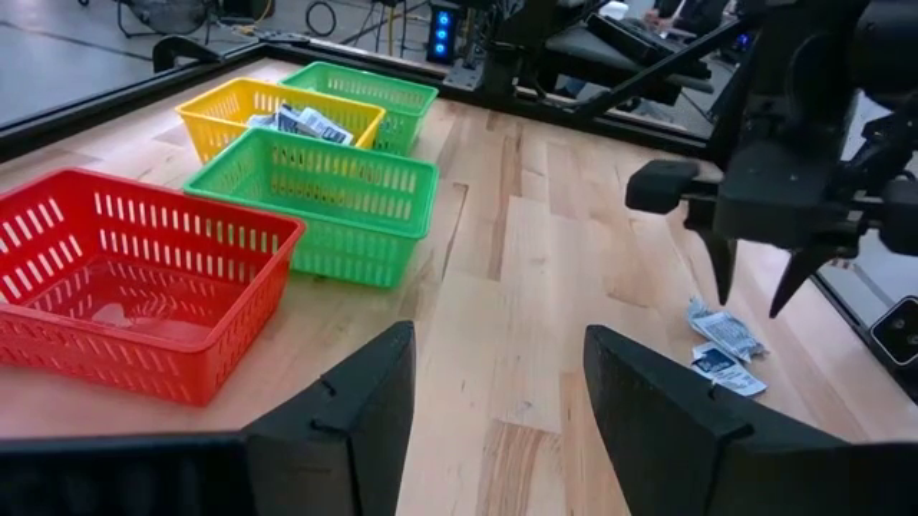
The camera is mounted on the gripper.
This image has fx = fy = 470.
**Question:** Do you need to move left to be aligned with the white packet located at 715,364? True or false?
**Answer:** false

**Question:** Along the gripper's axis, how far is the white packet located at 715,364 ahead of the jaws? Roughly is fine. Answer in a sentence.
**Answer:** The gripper's remaining advance to be level with the white packet located at 715,364 is 20 centimetres.

